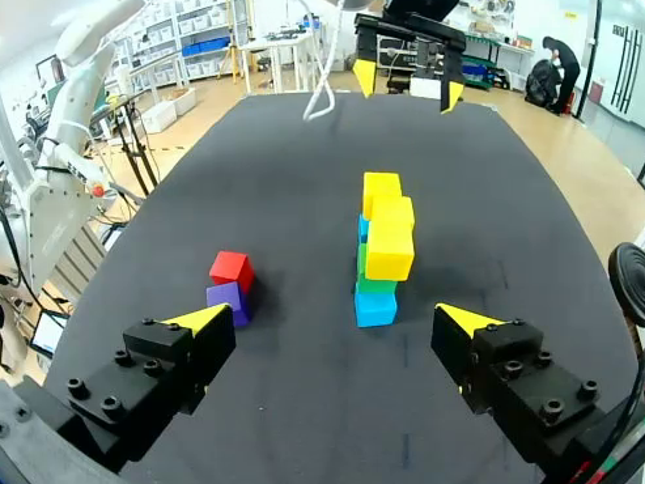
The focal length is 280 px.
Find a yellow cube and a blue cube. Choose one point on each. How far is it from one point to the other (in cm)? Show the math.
Yellow cube: pixel (389, 241), depth: about 18.1 cm
Blue cube: pixel (374, 306), depth: about 20.9 cm
Offset across the image: about 5.6 cm
Depth offset = 20.9 - 18.1 = 2.8 cm
Straight-line distance = sqrt(offset across the image^2 + depth offset^2) = sqrt(5.6^2 + 2.8^2) = 6.3 cm
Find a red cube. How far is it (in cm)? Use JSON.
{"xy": [232, 267], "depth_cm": 23.6}
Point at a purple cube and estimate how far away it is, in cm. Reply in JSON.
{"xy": [225, 293], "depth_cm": 21.4}
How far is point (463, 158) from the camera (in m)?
0.428
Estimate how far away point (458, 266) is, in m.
0.271
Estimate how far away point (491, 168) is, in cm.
41.0
